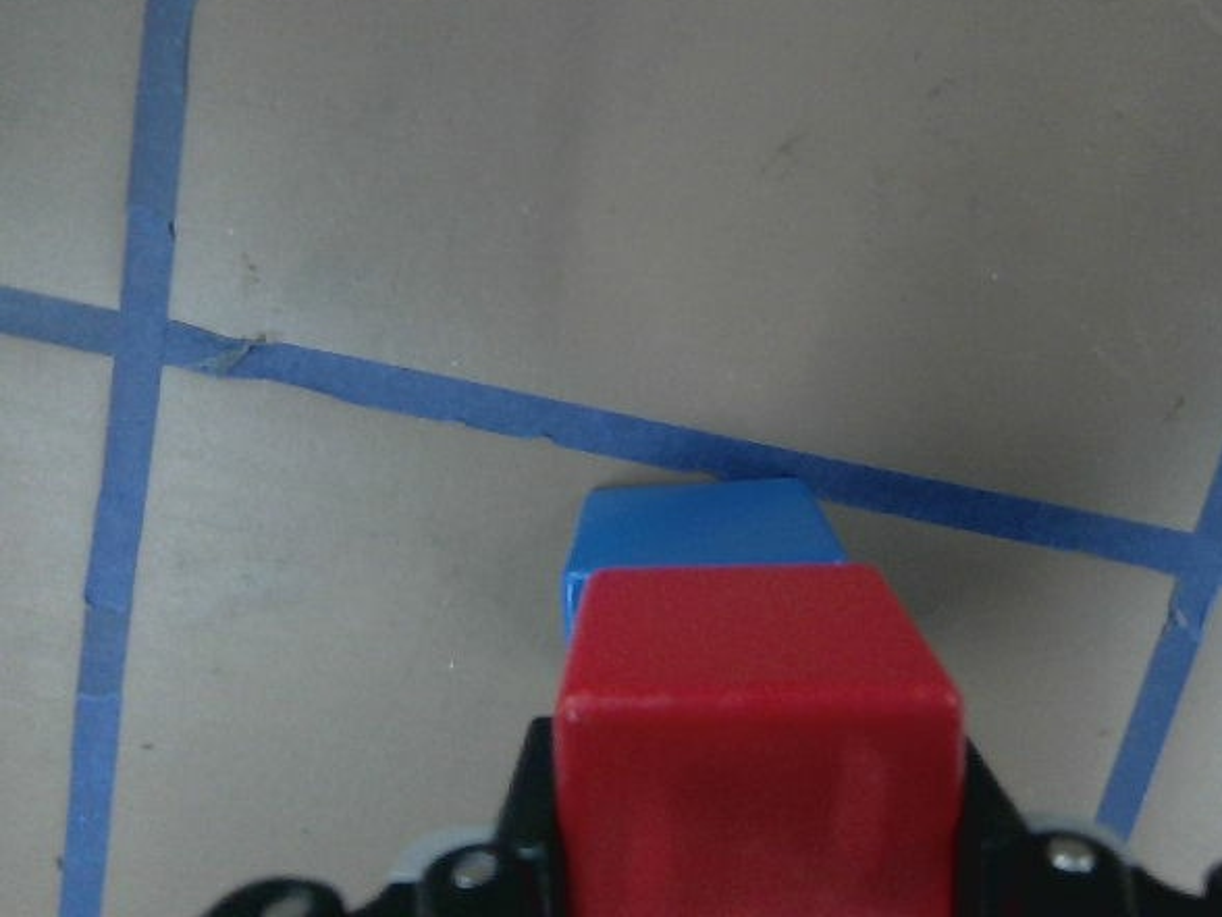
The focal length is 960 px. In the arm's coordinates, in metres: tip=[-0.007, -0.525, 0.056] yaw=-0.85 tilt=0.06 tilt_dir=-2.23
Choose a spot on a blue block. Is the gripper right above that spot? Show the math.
Blue block: at (732, 522)
Going straight down, the gripper lands at: (721, 639)
Gap right in the picture ~ 0.000 m
Gap up in the picture ~ 0.035 m
Picture right, in the arm's axes = (cos(yaw), sin(yaw)) = (cos(-0.85), sin(-0.85)) = (0.660, -0.751)
Picture up, in the arm's axes = (-sin(yaw), cos(yaw)) = (0.751, 0.660)
Move = gap right * picture right + gap up * picture up = 0.000 * (0.660, -0.751) + 0.035 * (0.751, 0.660) = (0.026, 0.023) m
New position = tip + move = (-0.007, -0.525) + (0.026, 0.023) = (0.019, -0.502) m
Distance to move = sqrt(0.026**2 + 0.023**2) = 0.035 m
Lined up (within 0.02 m)? 0.035 >= 0.02, so no
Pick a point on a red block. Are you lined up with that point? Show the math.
Red block: at (759, 745)
Going straight down, the gripper lands at: (721, 639)
Gap right in the picture ~ -0.001 m
Gap up in the picture ~ 0.025 m, after correcting for the viewing angle (in raw pixels, the point is below the landing spot)
Picture right, in the arm's axes = (cos(yaw), sin(yaw)) = (cos(-0.85), sin(-0.85)) = (0.660, -0.751)
Picture up, in the arm's axes = (-sin(yaw), cos(yaw)) = (0.751, 0.660)
Move = gap right * picture right + gap up * picture up = -0.001 * (0.660, -0.751) + 0.025 * (0.751, 0.660) = (0.018, 0.017) m
New position = tip + move = (-0.007, -0.525) + (0.018, 0.017) = (0.011, -0.508) m
Distance to move = sqrt(0.018**2 + 0.017**2) = 0.025 m
Lined up (within 0.02 m)? 0.025 >= 0.02, so no
